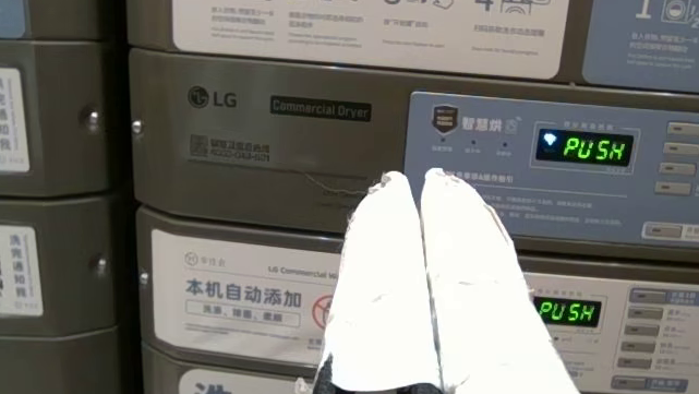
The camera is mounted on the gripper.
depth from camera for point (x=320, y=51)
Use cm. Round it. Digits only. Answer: 53
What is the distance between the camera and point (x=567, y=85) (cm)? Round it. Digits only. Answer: 51
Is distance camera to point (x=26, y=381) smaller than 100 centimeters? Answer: yes
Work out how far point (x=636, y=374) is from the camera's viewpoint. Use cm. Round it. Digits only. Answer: 58
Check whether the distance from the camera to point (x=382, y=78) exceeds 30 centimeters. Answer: yes
